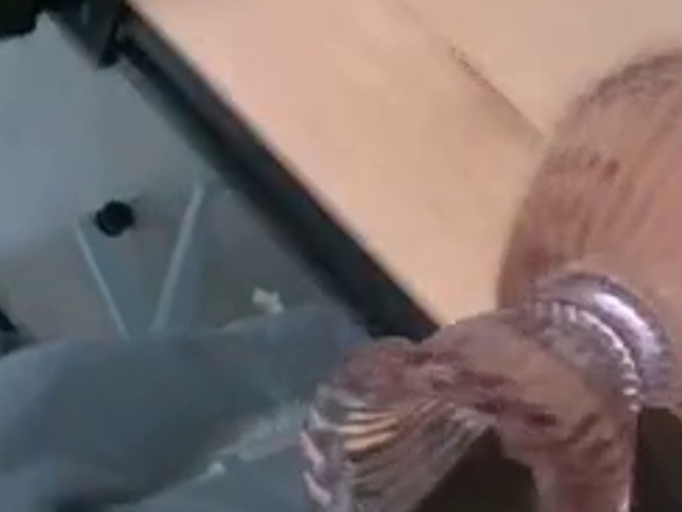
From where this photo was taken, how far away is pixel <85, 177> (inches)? Looks like 73.1 inches.
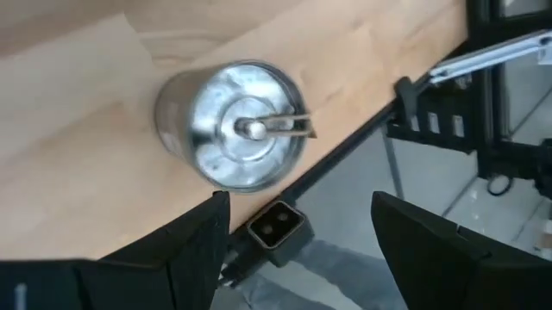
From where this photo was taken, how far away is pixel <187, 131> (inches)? Looks like 5.5 inches.
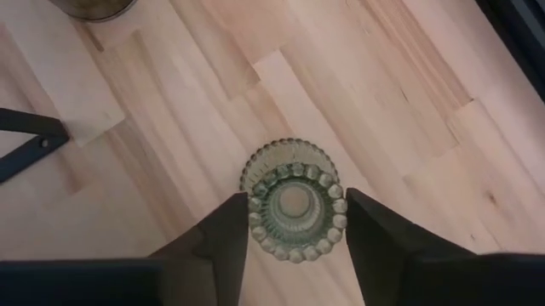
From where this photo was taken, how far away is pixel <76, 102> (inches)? Looks like 7.9 inches.
